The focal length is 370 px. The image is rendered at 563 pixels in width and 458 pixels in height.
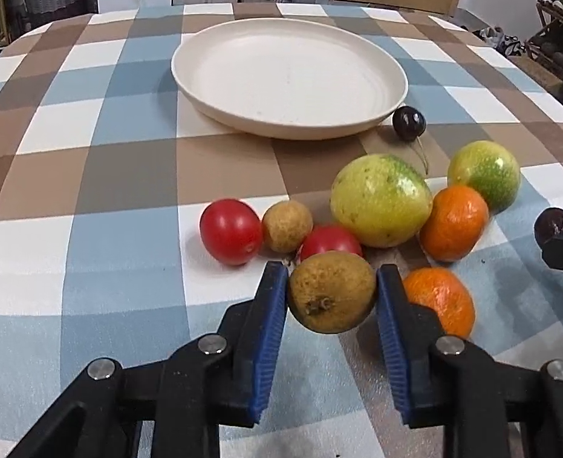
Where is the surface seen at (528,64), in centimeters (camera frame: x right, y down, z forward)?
(121.5, -79.2, 141.5)

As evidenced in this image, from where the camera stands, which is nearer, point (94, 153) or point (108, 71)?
point (94, 153)

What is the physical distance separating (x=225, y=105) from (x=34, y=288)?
214 mm

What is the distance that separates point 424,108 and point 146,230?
29.4 cm

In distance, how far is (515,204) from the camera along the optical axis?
0.267 m

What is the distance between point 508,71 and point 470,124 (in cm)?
23.9

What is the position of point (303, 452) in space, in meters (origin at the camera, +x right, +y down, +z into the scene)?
(0.006, 0.104, 0.151)

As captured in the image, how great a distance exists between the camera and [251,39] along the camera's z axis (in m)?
0.387

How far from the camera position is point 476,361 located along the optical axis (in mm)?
68

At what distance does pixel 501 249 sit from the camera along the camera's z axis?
236mm

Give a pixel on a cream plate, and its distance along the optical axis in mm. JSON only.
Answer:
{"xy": [390, 83], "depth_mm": 338}

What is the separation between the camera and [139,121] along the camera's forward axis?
0.294 metres

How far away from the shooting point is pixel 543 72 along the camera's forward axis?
137.2cm

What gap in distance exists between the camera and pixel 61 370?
0.526ft

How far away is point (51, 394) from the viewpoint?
151 mm

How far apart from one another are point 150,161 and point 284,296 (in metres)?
0.192

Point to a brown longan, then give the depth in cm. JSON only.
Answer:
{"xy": [332, 291], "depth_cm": 11.2}

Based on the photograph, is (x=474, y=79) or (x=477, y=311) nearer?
(x=477, y=311)

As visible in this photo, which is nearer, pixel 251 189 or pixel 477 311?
pixel 477 311
